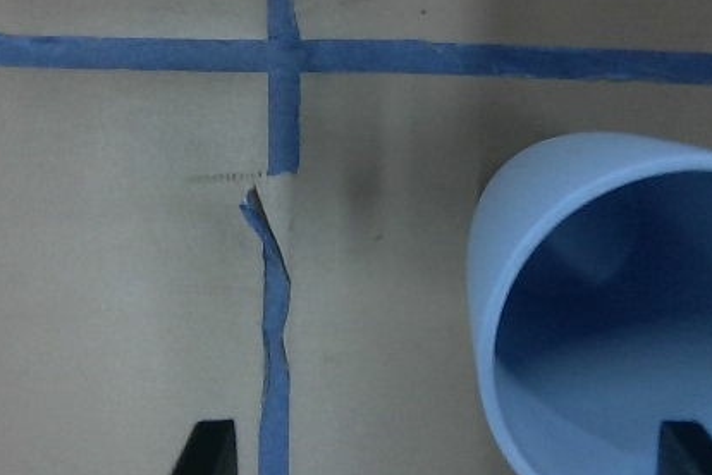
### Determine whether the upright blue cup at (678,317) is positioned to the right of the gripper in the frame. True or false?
true

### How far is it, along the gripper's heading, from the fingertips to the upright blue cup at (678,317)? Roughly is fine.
about 7 cm

